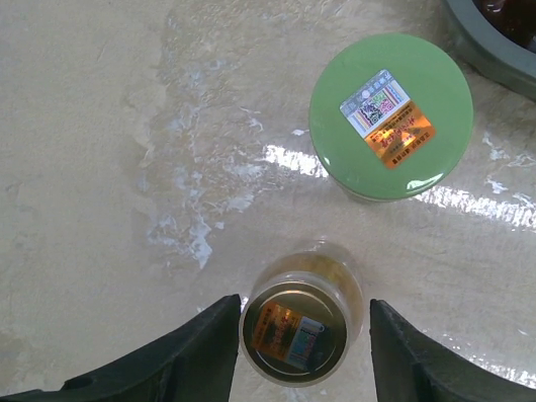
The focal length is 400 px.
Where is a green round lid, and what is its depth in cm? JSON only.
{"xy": [392, 101], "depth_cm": 11.6}
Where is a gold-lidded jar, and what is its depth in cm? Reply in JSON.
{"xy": [300, 327], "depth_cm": 13.4}
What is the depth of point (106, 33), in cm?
22.9
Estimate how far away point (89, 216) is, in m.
0.239
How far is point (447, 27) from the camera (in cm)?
21.3
